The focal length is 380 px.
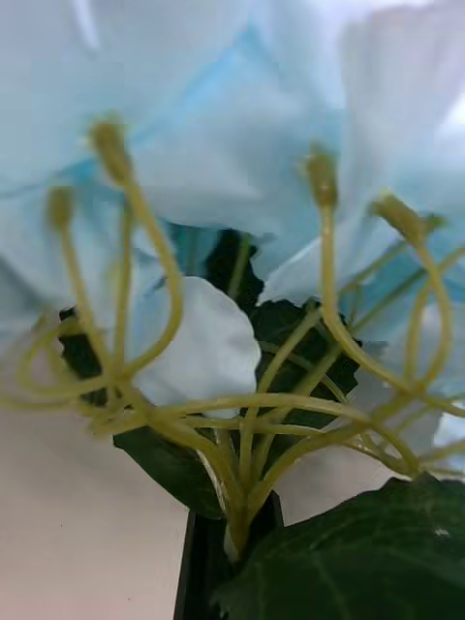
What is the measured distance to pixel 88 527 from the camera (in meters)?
0.14
